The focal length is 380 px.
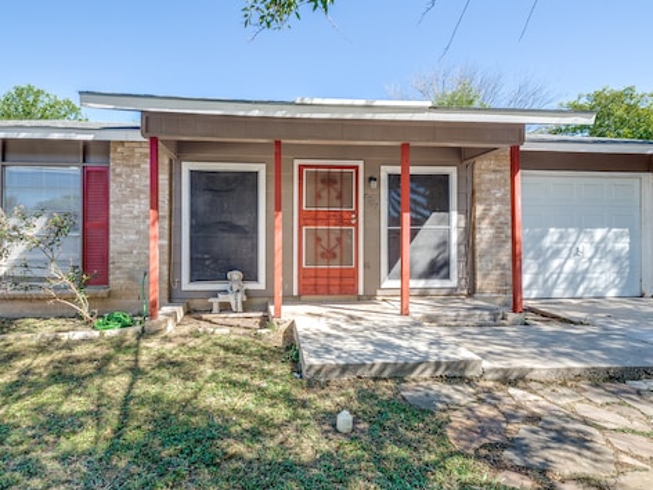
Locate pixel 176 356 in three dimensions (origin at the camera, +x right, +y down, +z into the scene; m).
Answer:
(-1.57, 1.16, 3.86)

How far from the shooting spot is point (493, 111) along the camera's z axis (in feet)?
15.8

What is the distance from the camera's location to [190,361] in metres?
3.71

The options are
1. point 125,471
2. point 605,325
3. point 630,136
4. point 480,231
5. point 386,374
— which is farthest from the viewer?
point 630,136

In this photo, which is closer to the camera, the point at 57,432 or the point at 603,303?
the point at 57,432

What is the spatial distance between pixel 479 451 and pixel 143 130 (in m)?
4.46

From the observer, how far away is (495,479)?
213 cm

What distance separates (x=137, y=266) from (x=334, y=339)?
11.2 feet

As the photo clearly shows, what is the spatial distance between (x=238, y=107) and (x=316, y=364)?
2.92 m

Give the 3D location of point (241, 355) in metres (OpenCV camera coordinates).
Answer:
(-0.90, 1.15, 3.94)

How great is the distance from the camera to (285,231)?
598 cm

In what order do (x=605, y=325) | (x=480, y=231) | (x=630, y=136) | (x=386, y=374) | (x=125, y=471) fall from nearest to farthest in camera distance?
(x=125, y=471) < (x=386, y=374) < (x=605, y=325) < (x=480, y=231) < (x=630, y=136)

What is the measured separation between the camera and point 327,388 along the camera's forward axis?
324 cm

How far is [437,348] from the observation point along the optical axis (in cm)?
389

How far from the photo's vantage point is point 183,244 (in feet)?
18.8

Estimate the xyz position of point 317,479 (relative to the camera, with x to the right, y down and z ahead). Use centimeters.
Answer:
(-6, 124, 205)

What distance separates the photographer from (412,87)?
17971 millimetres

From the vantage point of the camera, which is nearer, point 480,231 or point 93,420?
point 93,420

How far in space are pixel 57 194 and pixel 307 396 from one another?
5.07 m

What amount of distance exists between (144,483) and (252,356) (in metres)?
2.01

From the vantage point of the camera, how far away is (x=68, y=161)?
5.44 m

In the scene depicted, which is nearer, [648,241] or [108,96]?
[108,96]

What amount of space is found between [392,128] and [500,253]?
125 inches
